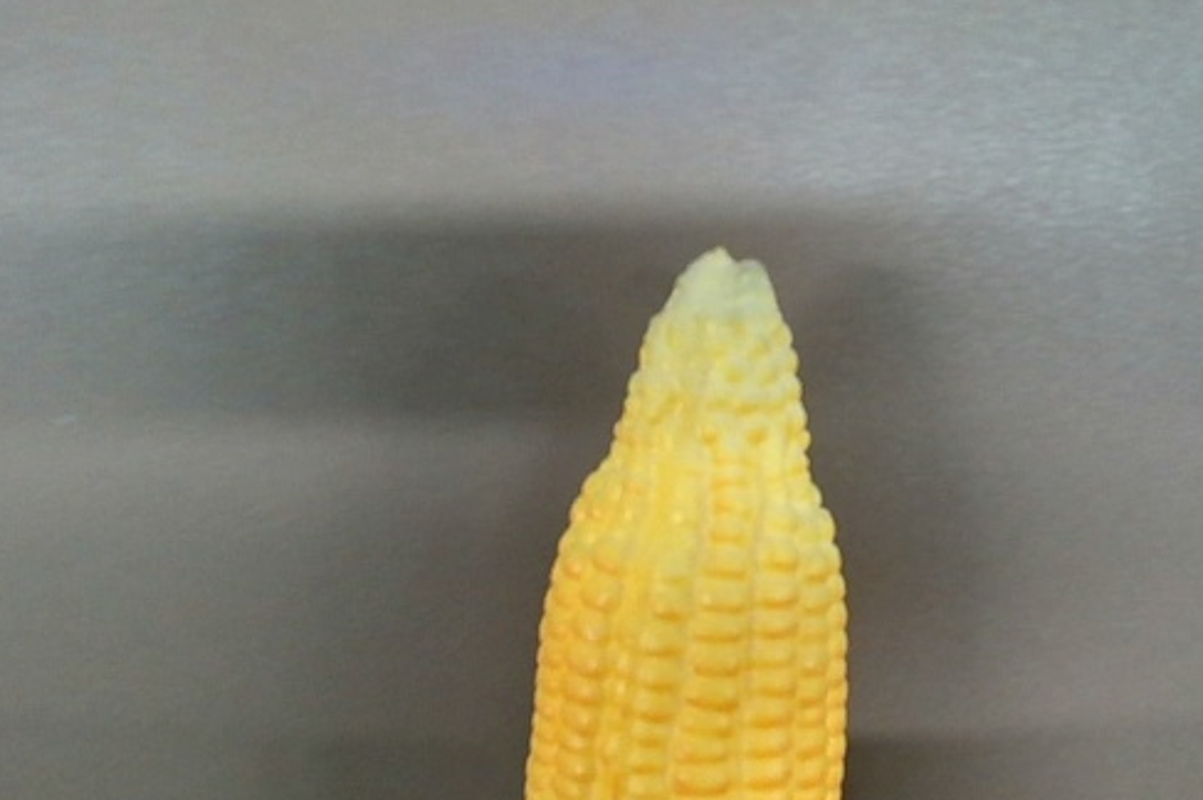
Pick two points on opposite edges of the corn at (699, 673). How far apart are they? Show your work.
True size ≈ 4.2 cm
Opposite edges: (539, 668), (845, 679)
Size in the image = √((845 - 539)² + (679 - 668)²) = 306 px
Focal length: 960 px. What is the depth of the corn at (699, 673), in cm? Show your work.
Depth = focal length × true size / size in the image = 960 × 4.2 / 306 = 13.2 cm
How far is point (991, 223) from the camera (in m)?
0.140
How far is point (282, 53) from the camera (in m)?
0.137
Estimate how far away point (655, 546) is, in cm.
12.2
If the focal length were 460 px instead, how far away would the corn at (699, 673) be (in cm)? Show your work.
Depth = focal length × true size / size in the image = 460 × 4.2 / 306 = 6.3 cm
